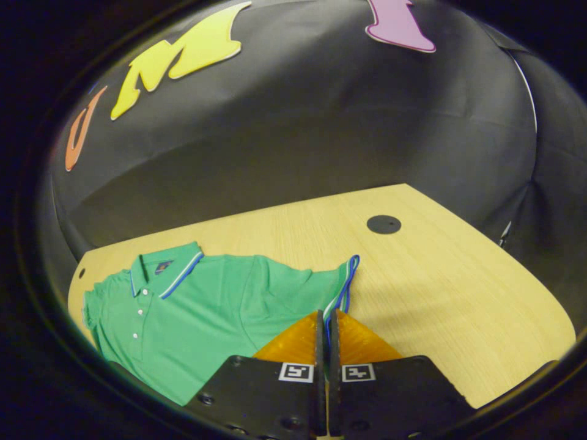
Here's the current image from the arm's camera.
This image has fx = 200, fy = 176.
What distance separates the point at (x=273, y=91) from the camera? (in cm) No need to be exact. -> about 24 cm
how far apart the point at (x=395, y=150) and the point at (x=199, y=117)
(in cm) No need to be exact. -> about 36 cm
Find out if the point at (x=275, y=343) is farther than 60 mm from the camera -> yep
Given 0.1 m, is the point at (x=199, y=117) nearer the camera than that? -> nope
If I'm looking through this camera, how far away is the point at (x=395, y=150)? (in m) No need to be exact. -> about 0.31 m
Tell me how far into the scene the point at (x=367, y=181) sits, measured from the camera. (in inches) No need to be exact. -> about 15 in
